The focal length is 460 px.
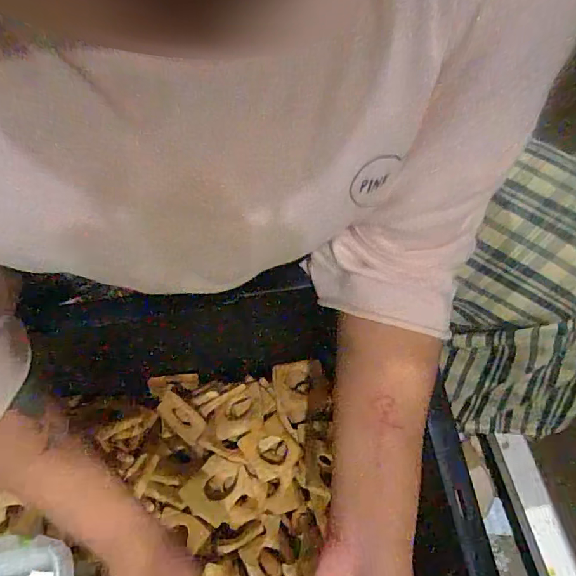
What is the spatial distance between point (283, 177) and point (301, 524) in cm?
42.5

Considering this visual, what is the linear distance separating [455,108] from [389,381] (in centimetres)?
17.6

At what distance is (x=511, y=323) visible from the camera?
0.361 meters

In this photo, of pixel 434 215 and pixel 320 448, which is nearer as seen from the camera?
pixel 434 215

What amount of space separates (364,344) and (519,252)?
0.135m

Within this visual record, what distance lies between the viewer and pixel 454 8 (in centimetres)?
16.9

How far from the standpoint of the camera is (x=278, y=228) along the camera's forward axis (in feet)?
0.779

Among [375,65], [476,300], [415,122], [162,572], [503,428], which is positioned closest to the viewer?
[375,65]

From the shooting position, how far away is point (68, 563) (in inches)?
14.11

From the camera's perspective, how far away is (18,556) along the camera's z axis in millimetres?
365

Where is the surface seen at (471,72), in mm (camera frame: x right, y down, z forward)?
(75, -88, 188)

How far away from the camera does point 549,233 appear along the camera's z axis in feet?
1.085

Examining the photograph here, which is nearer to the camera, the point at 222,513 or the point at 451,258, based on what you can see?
the point at 451,258

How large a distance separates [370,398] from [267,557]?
282 mm

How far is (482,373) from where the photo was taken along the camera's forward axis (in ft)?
1.364

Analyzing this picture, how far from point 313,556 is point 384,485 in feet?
0.815

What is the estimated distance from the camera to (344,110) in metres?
0.192

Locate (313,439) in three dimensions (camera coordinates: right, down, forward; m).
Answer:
(0.028, 0.171, 0.521)

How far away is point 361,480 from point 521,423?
302 mm

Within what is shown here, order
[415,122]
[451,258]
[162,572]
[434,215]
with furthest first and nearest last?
[162,572] → [451,258] → [434,215] → [415,122]

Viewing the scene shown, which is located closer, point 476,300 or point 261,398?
point 476,300

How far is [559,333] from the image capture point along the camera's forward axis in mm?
345

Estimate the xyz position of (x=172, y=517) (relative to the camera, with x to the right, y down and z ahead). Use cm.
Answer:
(-12.0, 23.8, 47.8)
